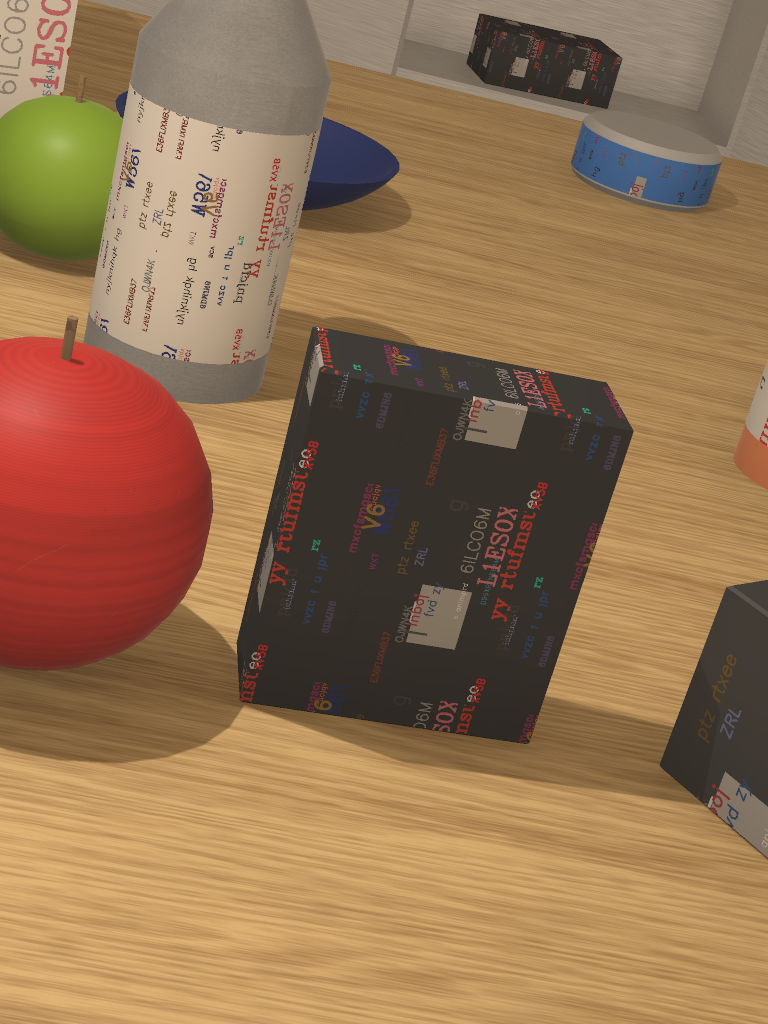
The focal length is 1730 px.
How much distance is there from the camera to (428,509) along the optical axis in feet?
1.348

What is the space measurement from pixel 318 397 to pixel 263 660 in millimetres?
71

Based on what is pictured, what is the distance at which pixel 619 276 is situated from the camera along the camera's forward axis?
2.803 feet

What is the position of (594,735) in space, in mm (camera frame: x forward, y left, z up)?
(458, -56, -59)

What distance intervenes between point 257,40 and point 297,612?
0.211m

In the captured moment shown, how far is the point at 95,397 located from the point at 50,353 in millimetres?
19

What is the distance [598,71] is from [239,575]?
1.624 meters

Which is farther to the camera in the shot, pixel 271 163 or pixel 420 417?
pixel 271 163

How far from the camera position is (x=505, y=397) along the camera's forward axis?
1.324 feet

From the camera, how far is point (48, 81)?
0.799 metres

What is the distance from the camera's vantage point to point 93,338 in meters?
0.593

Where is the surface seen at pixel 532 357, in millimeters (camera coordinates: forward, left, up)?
(715, -61, 64)

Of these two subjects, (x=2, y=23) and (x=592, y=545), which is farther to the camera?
(x=2, y=23)

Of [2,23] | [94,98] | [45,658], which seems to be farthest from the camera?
[94,98]

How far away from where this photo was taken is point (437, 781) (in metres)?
0.421

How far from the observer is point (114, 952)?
34.0cm

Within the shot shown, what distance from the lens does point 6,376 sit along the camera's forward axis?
0.389m
